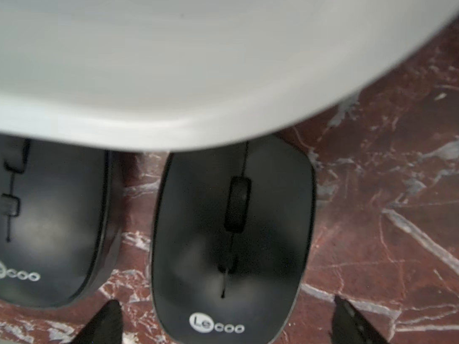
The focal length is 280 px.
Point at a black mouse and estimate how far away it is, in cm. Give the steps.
Location: (234, 222)
Edge pixels: (153, 233), (308, 253)
Span in pixels = √((308 - 153)² + (253 - 233)²) = 156 px
Physical span ≈ 5.6 cm
Depth = focal length · physical span / span in pixels = 280 · 5.6 / 156 = 10.1 cm
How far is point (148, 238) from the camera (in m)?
0.13
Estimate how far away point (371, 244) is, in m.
0.12
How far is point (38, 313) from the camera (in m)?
0.16
